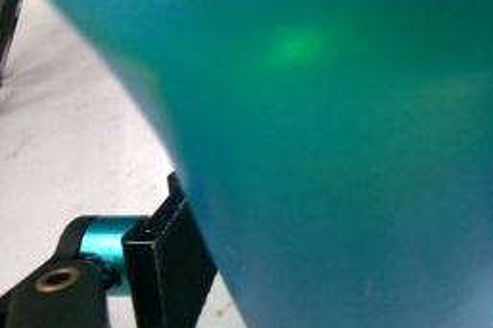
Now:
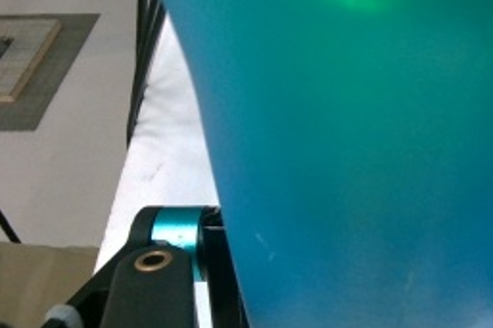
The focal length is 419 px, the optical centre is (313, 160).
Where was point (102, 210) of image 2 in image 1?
hidden
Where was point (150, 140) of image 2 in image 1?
[11, 121]
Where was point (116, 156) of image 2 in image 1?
hidden
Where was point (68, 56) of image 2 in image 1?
out of view
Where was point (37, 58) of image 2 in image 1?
out of view
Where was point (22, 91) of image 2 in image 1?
out of view
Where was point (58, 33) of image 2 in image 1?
out of view
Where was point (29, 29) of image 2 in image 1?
out of view
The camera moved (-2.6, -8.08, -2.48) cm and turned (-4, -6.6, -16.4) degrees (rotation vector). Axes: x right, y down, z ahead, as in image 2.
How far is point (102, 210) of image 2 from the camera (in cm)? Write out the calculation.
In image 1: hidden, so can't triangulate
Estimated depth ≈ 115.5 cm
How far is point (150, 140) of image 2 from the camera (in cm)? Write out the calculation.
In image 1: (11, 121)
Lens distortion: small
Corrected for the turn = (11, 121) rotated by (4, 6.6, 16.4) degrees = (100, 22)
Parallax in y = 22 - 140 = -118 px
Pixels from centre = 22 - 160 = -138 px
Depth = (focal length * move down - pixels from centre * move ahead) / parallax = (419 * (-8.08) - (-138) * (-2.48)) / (-118) = (-3385.52 - 342.24) / (-118) = -3727.76 / (-118) = 31.6 cm
